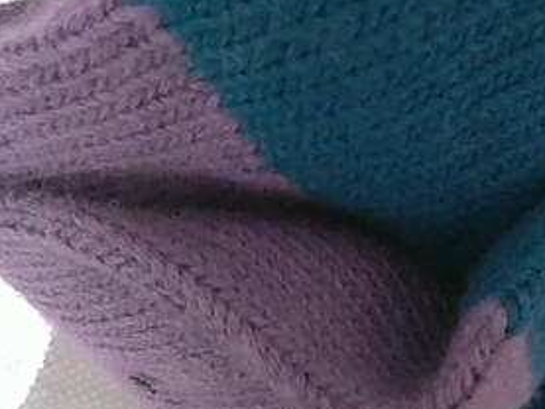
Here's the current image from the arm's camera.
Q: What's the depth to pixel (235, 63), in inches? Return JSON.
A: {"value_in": 2.4}
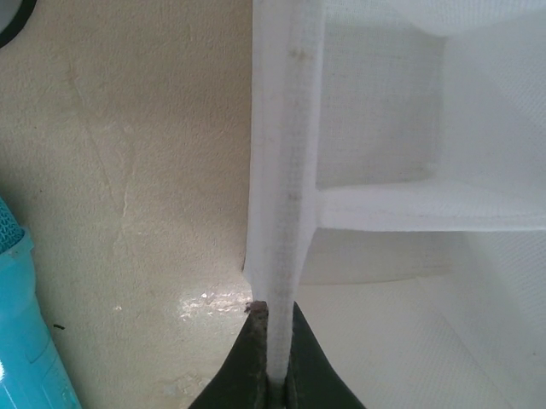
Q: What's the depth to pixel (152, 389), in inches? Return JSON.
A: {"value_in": 7.0}
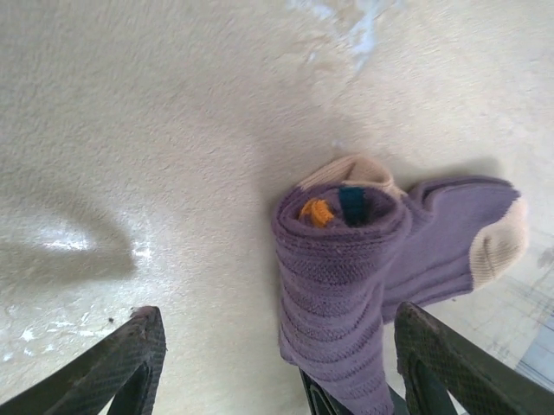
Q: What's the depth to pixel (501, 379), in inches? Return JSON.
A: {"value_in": 2.2}
